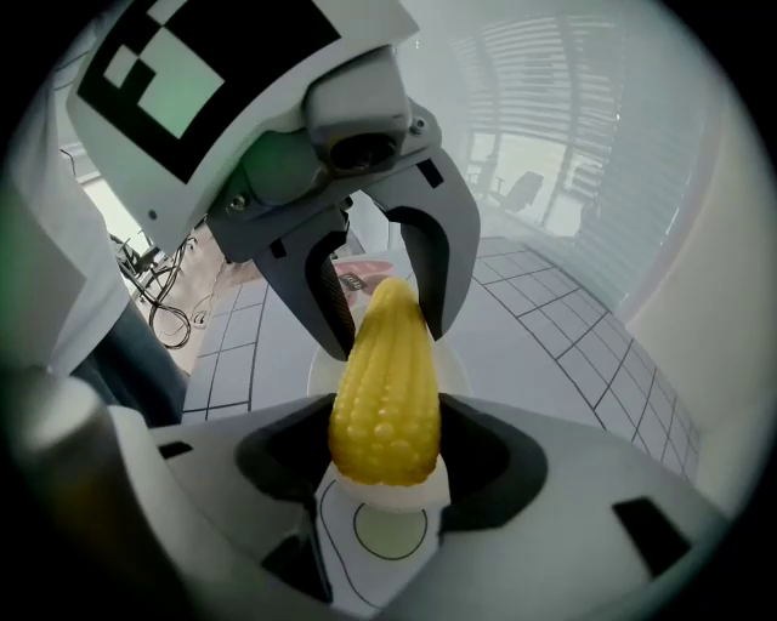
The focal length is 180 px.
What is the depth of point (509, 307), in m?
0.210
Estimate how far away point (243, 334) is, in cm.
17.5
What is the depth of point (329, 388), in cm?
13.0
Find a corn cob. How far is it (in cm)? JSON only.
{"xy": [384, 421], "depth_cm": 4.9}
